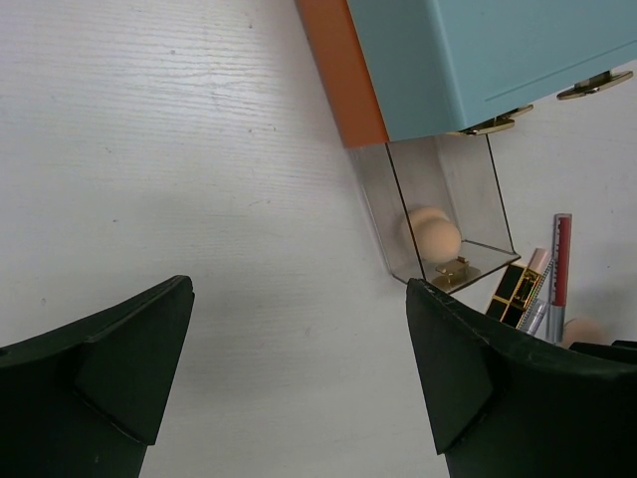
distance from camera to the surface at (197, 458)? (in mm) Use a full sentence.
Measured from the camera, the surface at (197, 458) is 323 mm away.
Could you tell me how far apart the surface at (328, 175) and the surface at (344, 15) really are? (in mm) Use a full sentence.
The distance separating the surface at (328, 175) and the surface at (344, 15) is roughly 119 mm.
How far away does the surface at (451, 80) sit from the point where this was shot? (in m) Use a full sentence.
The surface at (451, 80) lies at roughly 0.170 m from the camera.
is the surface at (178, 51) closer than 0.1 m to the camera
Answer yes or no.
no
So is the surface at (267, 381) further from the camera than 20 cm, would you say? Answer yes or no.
yes
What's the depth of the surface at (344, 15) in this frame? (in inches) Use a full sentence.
The distance from the camera to the surface at (344, 15) is 8.8 in.
